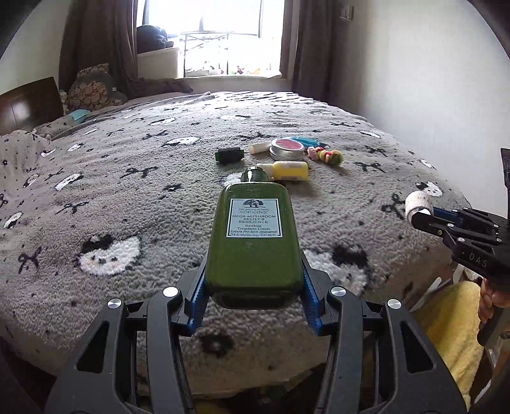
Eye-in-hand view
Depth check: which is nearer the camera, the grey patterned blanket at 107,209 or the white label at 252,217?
The white label.
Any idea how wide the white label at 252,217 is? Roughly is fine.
~3 cm.
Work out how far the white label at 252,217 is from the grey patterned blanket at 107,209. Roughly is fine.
~26 cm.
